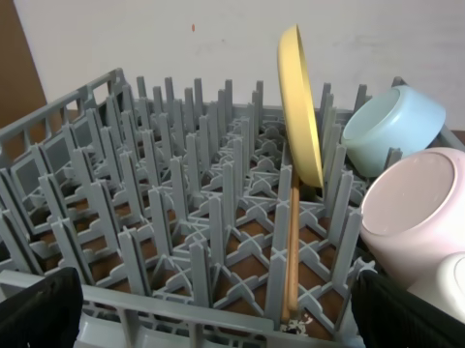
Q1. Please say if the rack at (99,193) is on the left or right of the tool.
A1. Left

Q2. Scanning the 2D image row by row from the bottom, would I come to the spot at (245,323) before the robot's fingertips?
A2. Yes

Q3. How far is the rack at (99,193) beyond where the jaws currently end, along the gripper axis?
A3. 0.169 metres

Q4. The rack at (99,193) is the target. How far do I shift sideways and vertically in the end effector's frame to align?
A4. Left by 0.104 metres, then down by 0.064 metres

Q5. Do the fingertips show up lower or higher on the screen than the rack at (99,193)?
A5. Lower

